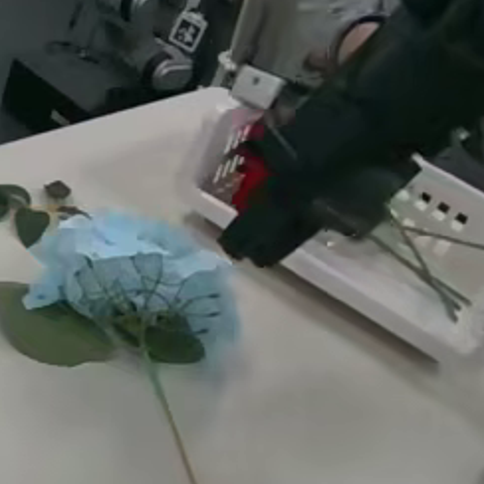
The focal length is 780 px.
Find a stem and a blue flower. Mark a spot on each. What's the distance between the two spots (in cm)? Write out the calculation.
Stem: at (153, 369), depth ≈ 59.6 cm
Blue flower: at (108, 268), depth ≈ 55.8 cm
Difference across the image ≈ 8.5 cm
Depth difference = 59.6 − 55.8 = 3.8 cm
Distance = √(difference across the image² + depth difference²) = √(8.5² + 3.8²) = 9.3 cm
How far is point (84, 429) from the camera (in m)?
0.53
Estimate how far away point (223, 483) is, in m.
0.53
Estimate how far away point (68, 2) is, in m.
3.96
